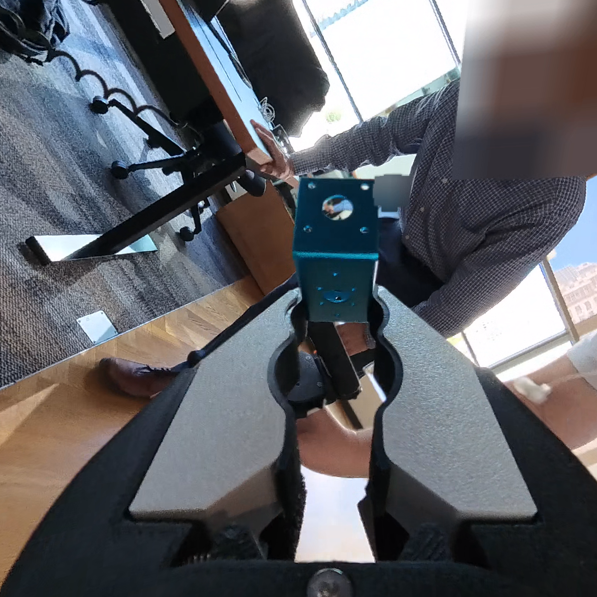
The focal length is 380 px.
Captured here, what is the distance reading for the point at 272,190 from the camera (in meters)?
2.511

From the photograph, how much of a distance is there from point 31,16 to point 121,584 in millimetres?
1967

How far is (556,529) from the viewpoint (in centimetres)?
5.4

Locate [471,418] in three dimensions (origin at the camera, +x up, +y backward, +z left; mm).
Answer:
(-25, -75, -37)

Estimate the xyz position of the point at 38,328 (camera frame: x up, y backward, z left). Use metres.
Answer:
(-0.079, -0.981, 0.600)

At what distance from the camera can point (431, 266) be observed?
0.873 m

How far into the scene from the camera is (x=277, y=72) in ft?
6.563

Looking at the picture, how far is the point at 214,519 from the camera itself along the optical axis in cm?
6.3

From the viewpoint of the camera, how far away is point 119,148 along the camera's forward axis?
1867 millimetres

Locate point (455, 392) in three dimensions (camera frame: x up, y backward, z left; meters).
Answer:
(-0.021, -0.082, -0.036)

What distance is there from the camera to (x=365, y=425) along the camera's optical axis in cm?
292.1

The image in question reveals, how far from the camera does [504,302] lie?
3.014 metres

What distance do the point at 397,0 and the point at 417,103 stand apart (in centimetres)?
253.0

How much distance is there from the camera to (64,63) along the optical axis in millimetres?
1844
